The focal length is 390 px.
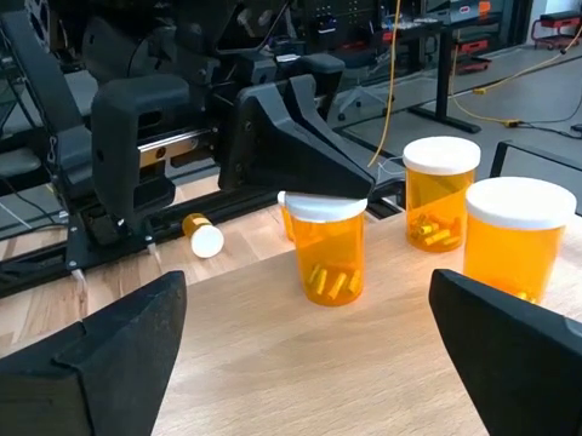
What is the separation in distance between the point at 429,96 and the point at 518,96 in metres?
0.728

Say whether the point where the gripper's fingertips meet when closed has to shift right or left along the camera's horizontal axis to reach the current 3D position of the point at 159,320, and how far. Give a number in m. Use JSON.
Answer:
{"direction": "left", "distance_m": 0.035}

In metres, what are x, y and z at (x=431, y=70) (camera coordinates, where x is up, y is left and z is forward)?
(1.487, -1.409, 4.017)

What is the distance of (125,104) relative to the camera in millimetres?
154

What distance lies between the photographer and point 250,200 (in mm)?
643

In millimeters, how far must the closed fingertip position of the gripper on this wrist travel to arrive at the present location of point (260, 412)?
106

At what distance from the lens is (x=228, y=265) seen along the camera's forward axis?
1.694 ft

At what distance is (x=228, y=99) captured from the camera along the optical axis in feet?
0.661

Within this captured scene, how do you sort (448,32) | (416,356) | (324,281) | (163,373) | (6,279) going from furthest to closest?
(448,32)
(6,279)
(324,281)
(416,356)
(163,373)

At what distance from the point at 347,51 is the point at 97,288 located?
7.204ft

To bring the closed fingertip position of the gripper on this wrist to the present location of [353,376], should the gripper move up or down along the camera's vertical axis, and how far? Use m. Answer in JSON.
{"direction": "down", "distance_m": 0.060}

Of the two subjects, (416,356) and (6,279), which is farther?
(6,279)

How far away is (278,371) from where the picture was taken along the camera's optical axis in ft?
0.661

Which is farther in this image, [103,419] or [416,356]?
[416,356]

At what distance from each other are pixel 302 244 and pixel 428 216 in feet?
0.304

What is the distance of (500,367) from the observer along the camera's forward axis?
8.0 centimetres

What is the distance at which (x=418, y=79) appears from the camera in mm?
3959

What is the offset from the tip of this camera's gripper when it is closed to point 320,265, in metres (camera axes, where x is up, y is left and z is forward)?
(-0.008, -0.010, 0.113)

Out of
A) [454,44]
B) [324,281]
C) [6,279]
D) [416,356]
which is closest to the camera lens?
[416,356]

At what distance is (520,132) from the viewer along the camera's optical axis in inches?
111.83

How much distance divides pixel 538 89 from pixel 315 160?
4.140 metres

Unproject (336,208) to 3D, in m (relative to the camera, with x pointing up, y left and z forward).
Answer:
(0.005, -0.023, 0.207)

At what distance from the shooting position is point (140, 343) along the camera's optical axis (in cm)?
7.6

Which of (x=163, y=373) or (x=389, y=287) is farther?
(x=389, y=287)

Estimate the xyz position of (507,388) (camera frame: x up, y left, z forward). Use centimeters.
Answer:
(-3.3, -4.2, 7.8)

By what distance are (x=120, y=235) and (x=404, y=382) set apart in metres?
0.485
